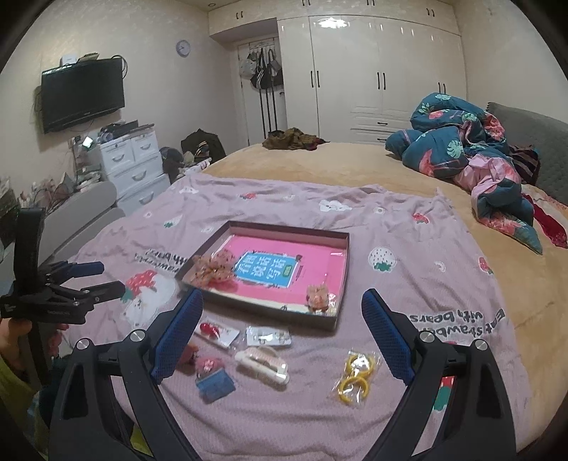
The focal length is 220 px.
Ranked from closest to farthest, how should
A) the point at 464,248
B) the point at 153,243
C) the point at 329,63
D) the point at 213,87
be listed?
the point at 464,248 < the point at 153,243 < the point at 329,63 < the point at 213,87

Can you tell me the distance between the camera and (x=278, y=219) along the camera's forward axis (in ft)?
1.901

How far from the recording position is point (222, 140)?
115.52 inches

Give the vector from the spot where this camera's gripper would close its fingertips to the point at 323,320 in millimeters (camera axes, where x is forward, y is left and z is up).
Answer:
(167, -60, -91)

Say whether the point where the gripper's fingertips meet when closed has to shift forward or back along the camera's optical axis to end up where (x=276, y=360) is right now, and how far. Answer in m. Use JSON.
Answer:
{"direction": "forward", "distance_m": 0.121}

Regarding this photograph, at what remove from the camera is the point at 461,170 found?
28.75 inches

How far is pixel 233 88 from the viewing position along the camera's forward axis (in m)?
2.911

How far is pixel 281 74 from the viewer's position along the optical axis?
8.622 ft

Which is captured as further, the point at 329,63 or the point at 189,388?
the point at 329,63

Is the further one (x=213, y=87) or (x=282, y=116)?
(x=282, y=116)

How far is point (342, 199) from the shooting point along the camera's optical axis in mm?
652

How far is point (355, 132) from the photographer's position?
2.364m

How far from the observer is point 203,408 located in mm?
199

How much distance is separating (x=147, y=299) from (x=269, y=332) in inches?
10.33

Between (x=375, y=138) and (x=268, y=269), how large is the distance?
2.533 m

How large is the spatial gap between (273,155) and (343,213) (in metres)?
0.886

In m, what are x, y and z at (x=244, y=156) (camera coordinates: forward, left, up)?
(1.352, 0.247, 0.500)

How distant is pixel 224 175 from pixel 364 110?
207.5 cm

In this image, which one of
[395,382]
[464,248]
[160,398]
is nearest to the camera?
[160,398]

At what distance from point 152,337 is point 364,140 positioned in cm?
280.4

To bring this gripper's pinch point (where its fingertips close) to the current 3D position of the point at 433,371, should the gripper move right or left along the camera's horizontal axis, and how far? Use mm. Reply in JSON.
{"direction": "right", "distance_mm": 50}

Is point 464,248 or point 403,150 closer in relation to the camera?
point 464,248

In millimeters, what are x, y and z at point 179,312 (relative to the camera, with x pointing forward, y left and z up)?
(89, 48, -37)

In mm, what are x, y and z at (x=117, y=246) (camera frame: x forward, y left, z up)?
(519, 496, -41)

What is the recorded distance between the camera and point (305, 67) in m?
2.073

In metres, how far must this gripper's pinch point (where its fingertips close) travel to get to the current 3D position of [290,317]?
0.207

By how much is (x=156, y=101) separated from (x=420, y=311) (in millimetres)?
2544
